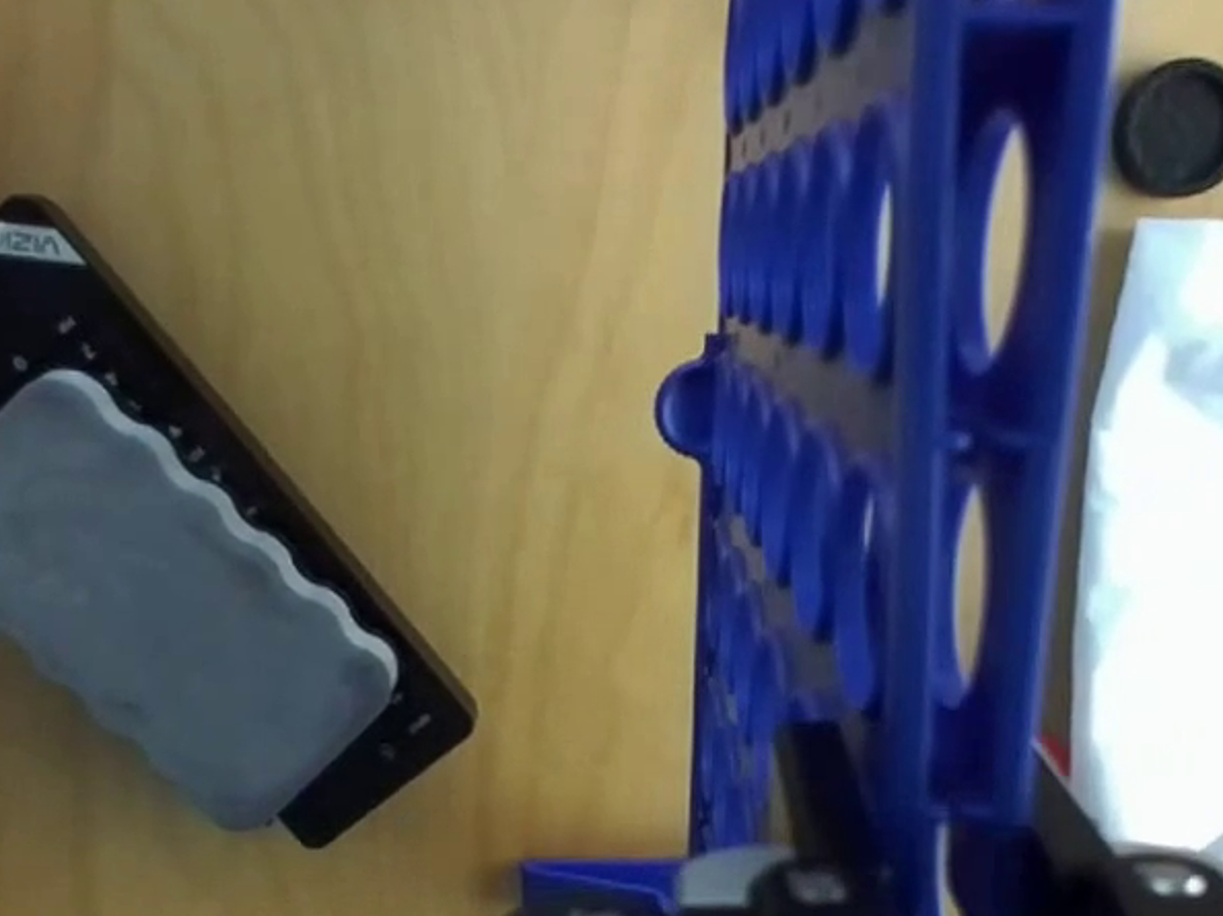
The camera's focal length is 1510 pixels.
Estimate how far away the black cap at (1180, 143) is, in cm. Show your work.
Real span: about 3.1 cm
Endpoints: (1180, 58), (1180, 198)
Apparent span = 198 - 58 = 140 px
Depth = focal length * real span / apparent span = 1510 * 3.1 / 140 = 33.4 cm
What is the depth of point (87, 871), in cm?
40.0
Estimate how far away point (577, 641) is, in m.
0.389
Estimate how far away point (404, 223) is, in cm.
36.1
